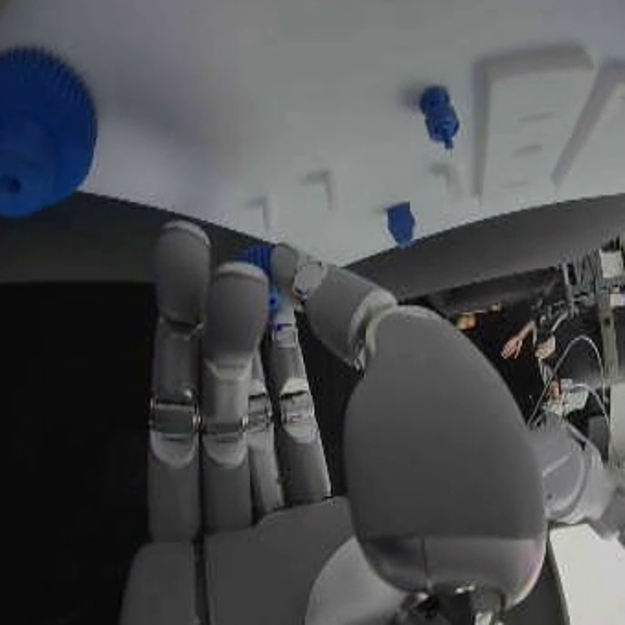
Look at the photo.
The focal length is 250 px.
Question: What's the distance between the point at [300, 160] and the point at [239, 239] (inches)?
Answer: 3.7 inches

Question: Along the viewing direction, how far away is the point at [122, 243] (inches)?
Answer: 6.0 inches

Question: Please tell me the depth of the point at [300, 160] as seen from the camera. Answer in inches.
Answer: 4.7 inches

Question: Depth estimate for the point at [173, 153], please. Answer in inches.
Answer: 3.7 inches

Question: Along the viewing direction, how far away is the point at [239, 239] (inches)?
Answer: 7.7 inches

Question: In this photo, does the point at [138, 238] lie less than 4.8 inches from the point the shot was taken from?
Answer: no

